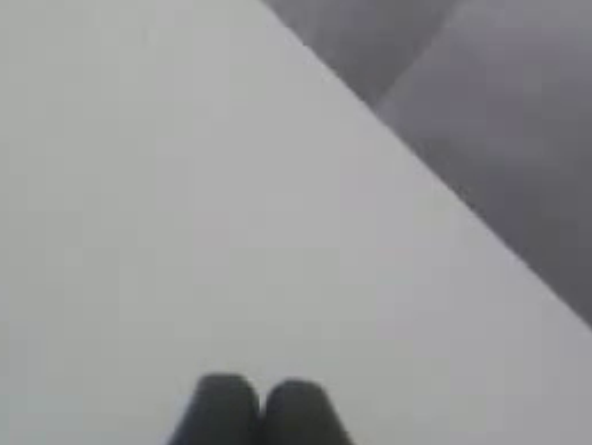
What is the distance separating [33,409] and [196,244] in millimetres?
71

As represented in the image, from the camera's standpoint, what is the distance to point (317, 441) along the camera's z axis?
10.2cm

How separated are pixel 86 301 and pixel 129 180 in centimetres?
4.3

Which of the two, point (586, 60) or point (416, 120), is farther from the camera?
point (416, 120)

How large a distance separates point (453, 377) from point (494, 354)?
0.064 feet

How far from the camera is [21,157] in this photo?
1.022 feet

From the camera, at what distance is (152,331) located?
0.993 ft

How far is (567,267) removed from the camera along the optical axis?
0.462m

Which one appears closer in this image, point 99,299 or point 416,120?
point 99,299

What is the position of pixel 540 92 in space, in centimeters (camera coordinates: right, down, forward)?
(9.3, -5.0, 43.3)

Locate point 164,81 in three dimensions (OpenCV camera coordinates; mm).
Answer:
(-41, -44, 349)

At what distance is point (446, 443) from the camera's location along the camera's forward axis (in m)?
0.328

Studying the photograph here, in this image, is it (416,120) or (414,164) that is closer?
(414,164)

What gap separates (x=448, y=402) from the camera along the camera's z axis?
33.6 cm

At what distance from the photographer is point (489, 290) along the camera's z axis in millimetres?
368

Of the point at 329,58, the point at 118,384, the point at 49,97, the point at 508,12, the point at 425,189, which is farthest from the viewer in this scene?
the point at 329,58

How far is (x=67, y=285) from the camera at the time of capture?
0.979ft

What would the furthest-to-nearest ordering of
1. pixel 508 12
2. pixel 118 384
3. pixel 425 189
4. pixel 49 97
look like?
pixel 508 12 → pixel 425 189 → pixel 49 97 → pixel 118 384

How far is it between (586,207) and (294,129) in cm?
14.2

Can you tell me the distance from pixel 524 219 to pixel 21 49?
22.4cm

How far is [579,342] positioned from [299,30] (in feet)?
0.598

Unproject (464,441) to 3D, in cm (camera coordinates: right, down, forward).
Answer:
(4.8, 6.3, 33.2)

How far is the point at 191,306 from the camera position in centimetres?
31.3
